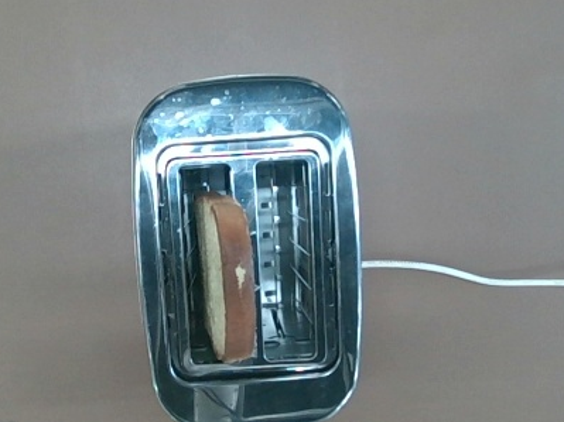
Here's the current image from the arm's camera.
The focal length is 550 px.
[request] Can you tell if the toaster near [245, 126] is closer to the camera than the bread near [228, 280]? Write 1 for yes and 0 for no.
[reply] 0
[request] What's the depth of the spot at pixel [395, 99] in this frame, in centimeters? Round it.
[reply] 56cm.
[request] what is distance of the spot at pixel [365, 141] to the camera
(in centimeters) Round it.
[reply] 56cm.
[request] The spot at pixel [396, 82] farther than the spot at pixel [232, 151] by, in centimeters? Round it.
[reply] 20cm.
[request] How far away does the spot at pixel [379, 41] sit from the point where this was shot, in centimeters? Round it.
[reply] 56cm.
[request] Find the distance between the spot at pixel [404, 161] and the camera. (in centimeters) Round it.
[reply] 57cm.
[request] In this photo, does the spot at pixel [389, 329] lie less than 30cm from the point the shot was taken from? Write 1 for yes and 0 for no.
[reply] 0
